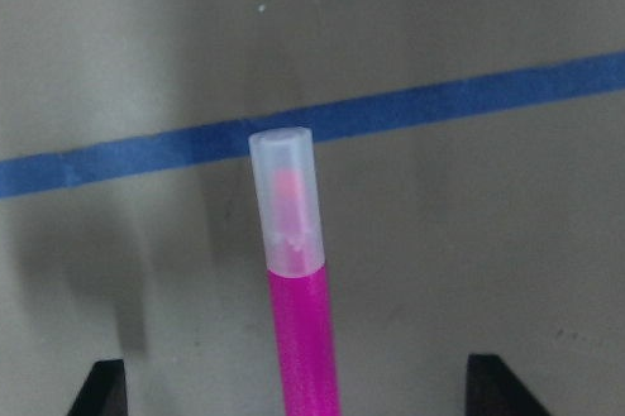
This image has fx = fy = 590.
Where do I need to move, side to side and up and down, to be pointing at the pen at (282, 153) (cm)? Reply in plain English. The offset is 0 cm to the left and 6 cm up.
